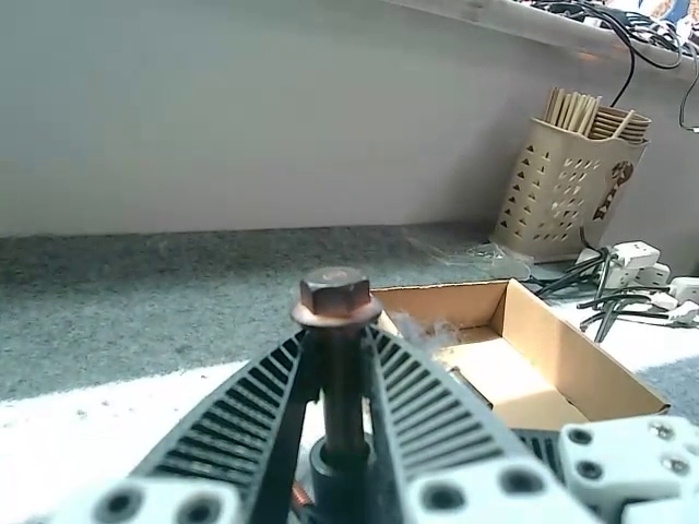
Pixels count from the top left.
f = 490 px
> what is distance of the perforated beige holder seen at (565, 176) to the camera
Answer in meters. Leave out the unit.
0.532
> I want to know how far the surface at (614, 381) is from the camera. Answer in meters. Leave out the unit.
0.338
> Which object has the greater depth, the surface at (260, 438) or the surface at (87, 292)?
surface at (87, 292)
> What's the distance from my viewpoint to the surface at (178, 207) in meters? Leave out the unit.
0.470
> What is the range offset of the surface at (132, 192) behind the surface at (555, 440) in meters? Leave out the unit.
0.316
